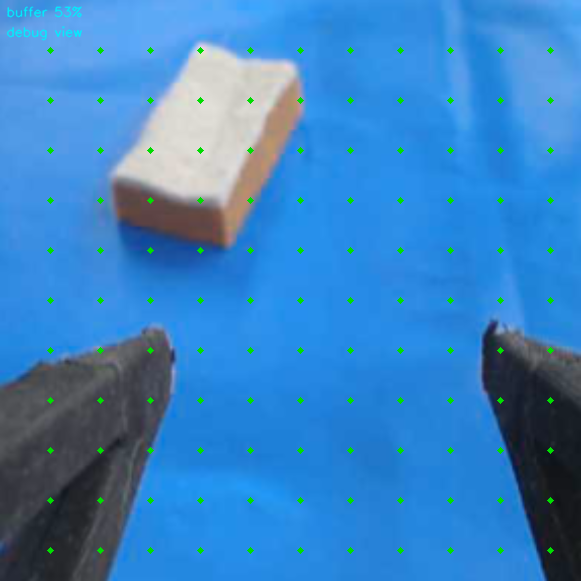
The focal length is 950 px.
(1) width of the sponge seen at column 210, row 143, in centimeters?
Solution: 6.4 centimetres
